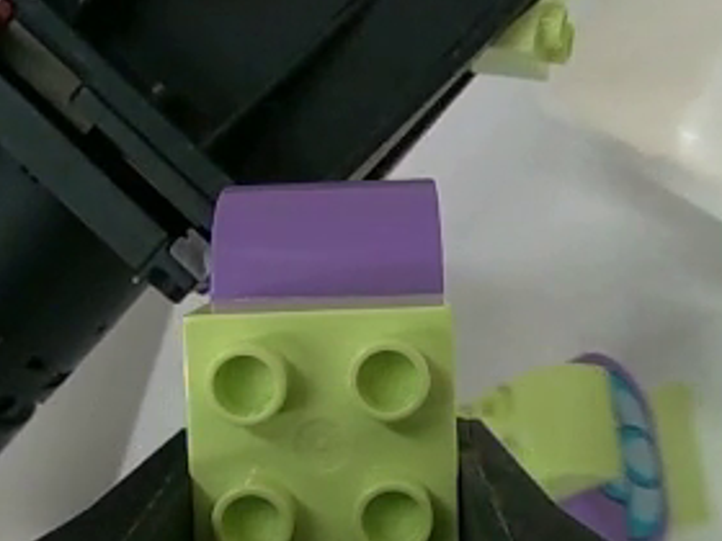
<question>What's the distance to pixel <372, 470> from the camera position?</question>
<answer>That's 12.4 cm.</answer>
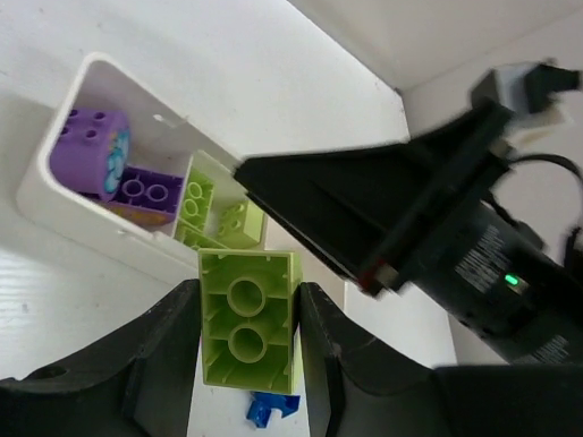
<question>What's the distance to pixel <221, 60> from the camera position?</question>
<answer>That's 45.3 cm.</answer>
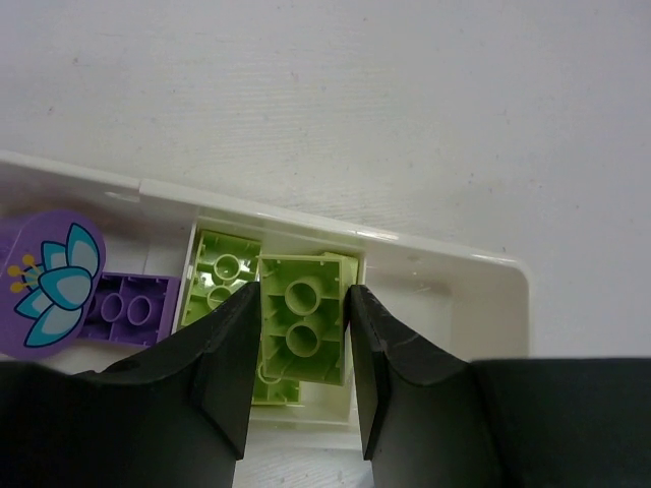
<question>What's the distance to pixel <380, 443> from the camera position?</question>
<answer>That's 8.0 cm.</answer>
